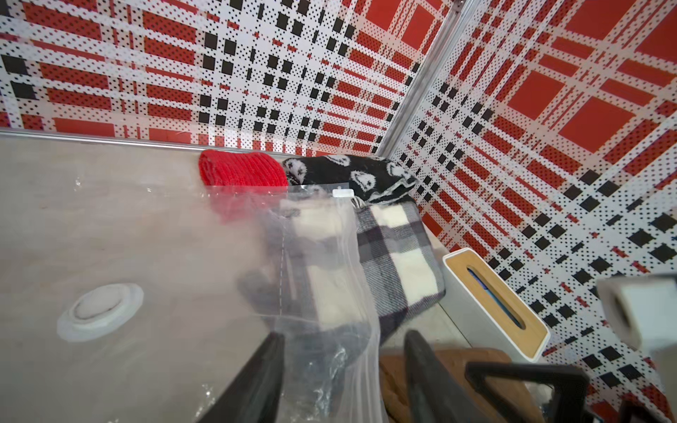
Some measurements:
**Question:** Distance from camera: which is greater, the surface at (357, 183) or the surface at (310, 116)?
**Answer:** surface at (310, 116)

**Question:** Distance from camera: which is greater, the surface at (115, 15) or the surface at (596, 262)?
**Answer:** surface at (596, 262)

**Question:** Distance from camera: which is greater, the surface at (424, 205) or the surface at (402, 193)?
**Answer:** surface at (424, 205)

**Question:** How far off is the surface at (565, 50) from whoever took this picture? Answer in m.
**Answer:** 0.453

